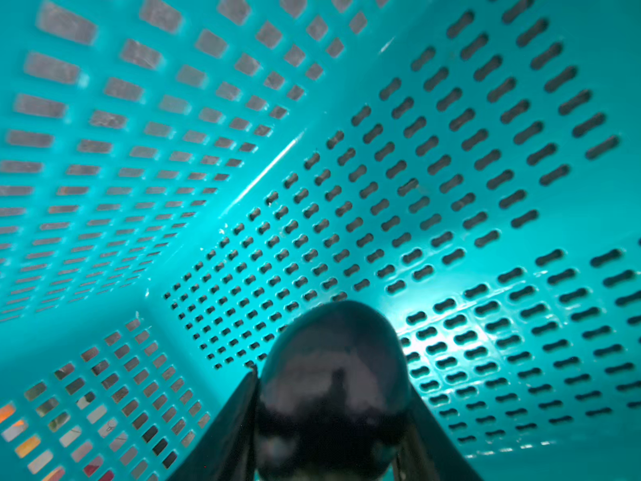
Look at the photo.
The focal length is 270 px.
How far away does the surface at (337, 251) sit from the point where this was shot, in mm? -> Looks like 143 mm.
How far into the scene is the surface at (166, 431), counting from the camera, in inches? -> Roughly 7.6 in.
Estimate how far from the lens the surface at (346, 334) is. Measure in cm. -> It's 6.9 cm away.
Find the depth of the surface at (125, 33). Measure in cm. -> I'd say 6.0 cm.
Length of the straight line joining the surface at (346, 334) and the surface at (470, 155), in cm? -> Approximately 8.6 cm.
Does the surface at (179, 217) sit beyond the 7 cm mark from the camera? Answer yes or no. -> yes
